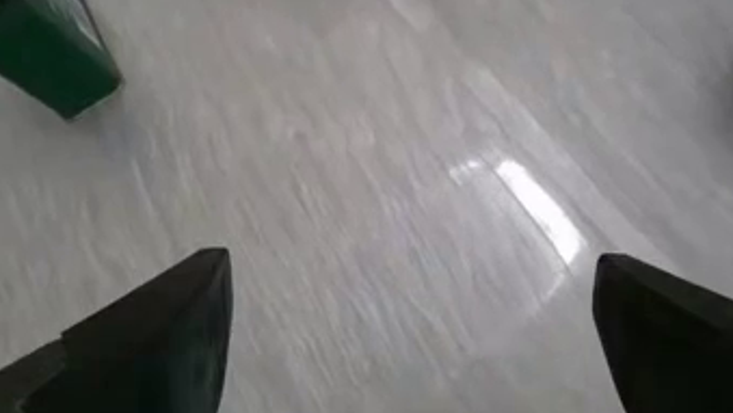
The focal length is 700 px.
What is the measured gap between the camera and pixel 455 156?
268 millimetres

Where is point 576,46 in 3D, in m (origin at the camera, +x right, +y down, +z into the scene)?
(0.082, -0.063, 0.272)

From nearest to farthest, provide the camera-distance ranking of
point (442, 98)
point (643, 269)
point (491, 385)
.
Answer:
point (643, 269) → point (491, 385) → point (442, 98)

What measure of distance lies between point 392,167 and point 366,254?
0.115ft

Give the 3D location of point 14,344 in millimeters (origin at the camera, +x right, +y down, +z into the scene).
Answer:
(-140, 55, 277)

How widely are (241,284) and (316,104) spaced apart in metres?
0.08

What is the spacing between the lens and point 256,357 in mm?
261

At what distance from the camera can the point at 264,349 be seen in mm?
261

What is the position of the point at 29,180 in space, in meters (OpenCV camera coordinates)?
(-0.145, -0.011, 0.296)

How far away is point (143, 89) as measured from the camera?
298 mm

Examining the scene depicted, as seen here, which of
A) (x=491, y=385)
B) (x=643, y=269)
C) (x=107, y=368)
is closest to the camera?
(x=107, y=368)

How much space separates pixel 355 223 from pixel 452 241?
0.122ft

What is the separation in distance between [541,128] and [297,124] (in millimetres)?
96

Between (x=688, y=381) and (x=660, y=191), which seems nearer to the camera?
(x=688, y=381)

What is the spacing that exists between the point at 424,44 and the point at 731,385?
22.4 centimetres

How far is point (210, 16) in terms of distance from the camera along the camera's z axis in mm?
302

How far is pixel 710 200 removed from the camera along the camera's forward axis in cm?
24.9

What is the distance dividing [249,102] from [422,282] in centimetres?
10.3

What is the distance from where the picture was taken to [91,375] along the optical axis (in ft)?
0.22

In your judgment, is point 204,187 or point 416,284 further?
point 204,187

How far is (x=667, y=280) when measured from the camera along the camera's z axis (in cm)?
9.5

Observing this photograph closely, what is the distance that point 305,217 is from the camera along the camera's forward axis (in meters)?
0.27

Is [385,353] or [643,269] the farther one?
[385,353]
